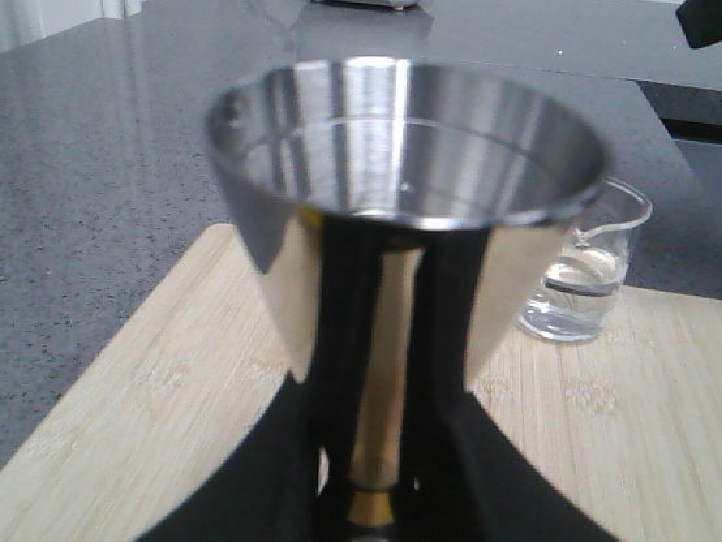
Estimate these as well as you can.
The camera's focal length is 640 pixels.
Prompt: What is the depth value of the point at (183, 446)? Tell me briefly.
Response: Relative to the camera, the point at (183, 446) sits at a depth of 0.217 metres.

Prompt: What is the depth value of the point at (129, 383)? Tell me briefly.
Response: Relative to the camera, the point at (129, 383) sits at a depth of 0.239 metres.

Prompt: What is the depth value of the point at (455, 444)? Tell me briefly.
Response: Relative to the camera, the point at (455, 444) sits at a depth of 0.086 metres.

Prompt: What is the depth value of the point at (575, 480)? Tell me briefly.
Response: Relative to the camera, the point at (575, 480) sits at a depth of 0.215 metres.

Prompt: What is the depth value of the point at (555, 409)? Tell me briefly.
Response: Relative to the camera, the point at (555, 409) sits at a depth of 0.241 metres.

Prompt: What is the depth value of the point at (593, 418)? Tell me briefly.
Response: Relative to the camera, the point at (593, 418) sits at a depth of 0.239 metres.

